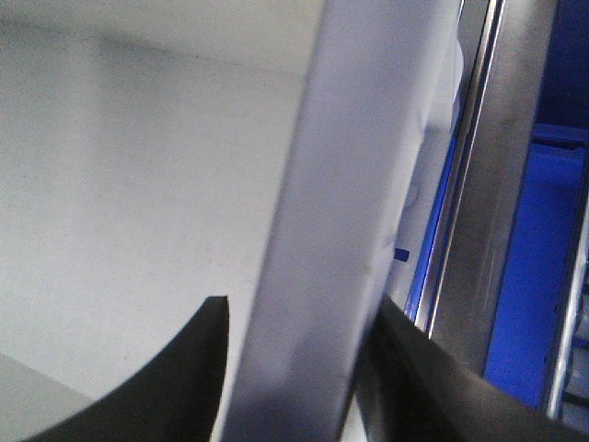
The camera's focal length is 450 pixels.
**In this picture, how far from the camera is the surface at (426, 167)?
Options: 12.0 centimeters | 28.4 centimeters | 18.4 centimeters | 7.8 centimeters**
28.4 centimeters

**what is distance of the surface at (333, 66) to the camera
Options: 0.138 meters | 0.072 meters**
0.072 meters

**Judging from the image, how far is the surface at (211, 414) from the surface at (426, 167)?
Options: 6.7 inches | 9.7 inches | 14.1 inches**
9.7 inches

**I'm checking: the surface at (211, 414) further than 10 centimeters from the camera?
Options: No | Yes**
No

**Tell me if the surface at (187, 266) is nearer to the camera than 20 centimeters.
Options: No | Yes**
No

